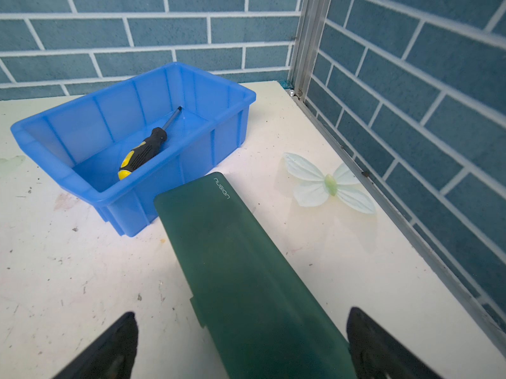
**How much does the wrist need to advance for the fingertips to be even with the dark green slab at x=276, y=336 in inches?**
Along the tool axis, the dark green slab sits beyond the tool tip by 0.9 in.

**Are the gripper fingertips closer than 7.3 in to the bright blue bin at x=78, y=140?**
No

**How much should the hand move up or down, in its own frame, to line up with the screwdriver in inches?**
The gripper-frame vertical offset from the gripper line to the screwdriver comes out to 1.0 in up.

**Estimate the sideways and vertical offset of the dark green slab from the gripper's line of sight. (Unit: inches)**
Getting the TCP in line with the dark green slab takes 1.0 in to the right and 2.0 in down.

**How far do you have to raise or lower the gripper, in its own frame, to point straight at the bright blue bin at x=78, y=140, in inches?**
The TCP, moving up or down in the gripper's own frame to center on the bright blue bin at x=78, y=140, needs to go 1.3 in up.

